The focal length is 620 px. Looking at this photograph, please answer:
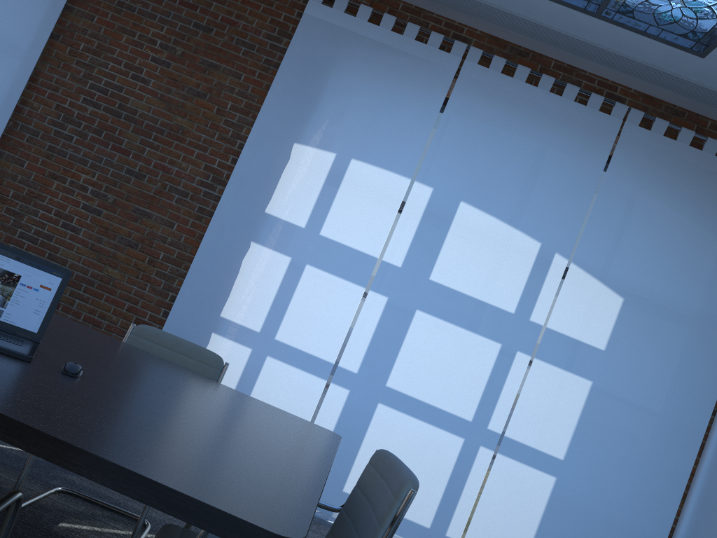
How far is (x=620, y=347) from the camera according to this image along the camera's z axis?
4647 millimetres

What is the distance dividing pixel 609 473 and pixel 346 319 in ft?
7.36

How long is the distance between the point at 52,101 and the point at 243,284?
219 centimetres

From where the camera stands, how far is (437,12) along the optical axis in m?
5.03

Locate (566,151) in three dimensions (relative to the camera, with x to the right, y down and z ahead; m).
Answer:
(1.61, -1.10, 4.81)

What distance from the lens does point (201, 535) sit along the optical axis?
5.73 ft

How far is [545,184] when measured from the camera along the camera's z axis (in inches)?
188

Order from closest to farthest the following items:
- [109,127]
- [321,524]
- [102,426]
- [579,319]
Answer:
[102,426] → [321,524] → [579,319] → [109,127]

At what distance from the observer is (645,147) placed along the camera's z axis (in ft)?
15.7

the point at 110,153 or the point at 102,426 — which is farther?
the point at 110,153

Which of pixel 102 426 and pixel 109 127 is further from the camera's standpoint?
pixel 109 127

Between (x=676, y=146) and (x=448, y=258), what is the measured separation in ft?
6.48

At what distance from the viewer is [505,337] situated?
4.67m

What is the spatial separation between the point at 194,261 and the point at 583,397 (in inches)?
123

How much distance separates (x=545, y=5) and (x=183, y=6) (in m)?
2.86

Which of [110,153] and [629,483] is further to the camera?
[110,153]

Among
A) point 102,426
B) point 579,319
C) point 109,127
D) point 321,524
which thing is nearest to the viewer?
point 102,426

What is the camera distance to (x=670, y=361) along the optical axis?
4.63 m

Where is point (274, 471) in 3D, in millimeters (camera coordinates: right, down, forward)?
(-238, 505, 1768)

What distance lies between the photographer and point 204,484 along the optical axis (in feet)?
4.53

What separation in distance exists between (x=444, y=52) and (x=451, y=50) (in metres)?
0.06

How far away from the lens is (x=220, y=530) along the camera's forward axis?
125 centimetres

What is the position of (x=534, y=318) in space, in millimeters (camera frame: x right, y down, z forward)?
(1328, 185, 4679)
